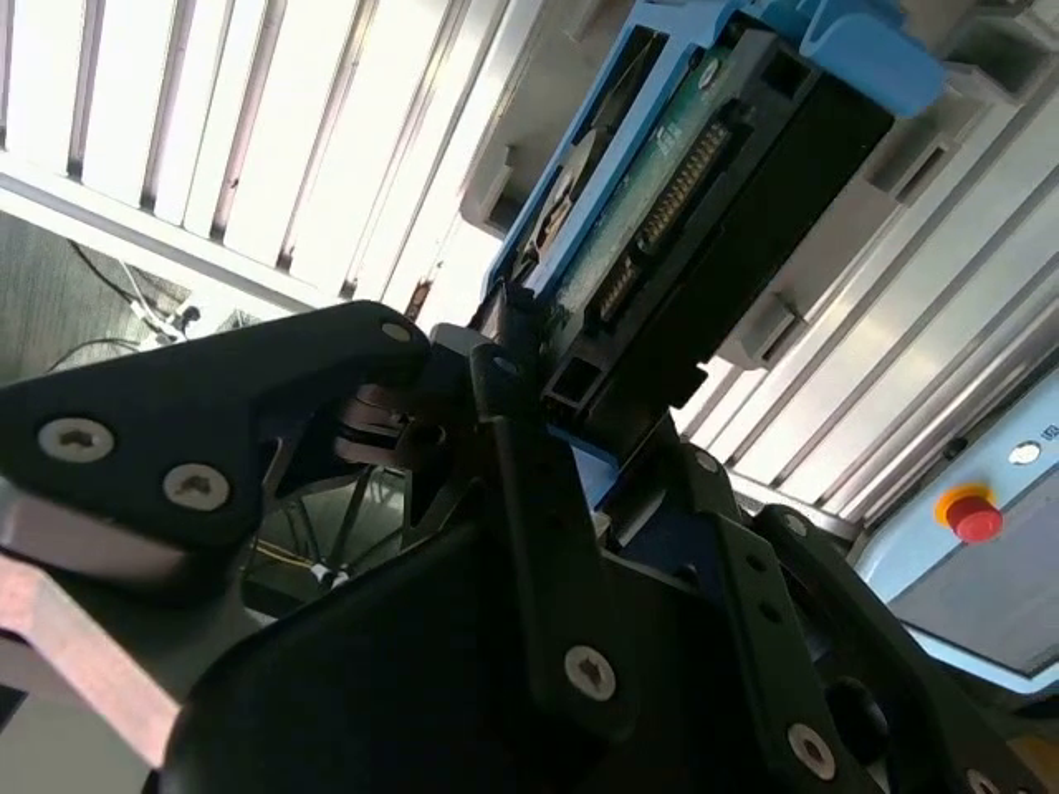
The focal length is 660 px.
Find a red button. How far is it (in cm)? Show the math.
Position in the image: (977, 521)
Edges: (956, 501), (993, 538)
Apparent size = √((993 − 956)² + (538 − 501)²) = 52 px
Physical size ≈ 3.1 cm
Depth = focal length × physical size ÷ apparent size = 660 × 3.1 ÷ 52 = 39.3 cm
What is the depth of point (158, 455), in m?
0.07
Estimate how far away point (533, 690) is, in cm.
6.1
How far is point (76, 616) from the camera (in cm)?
6.1
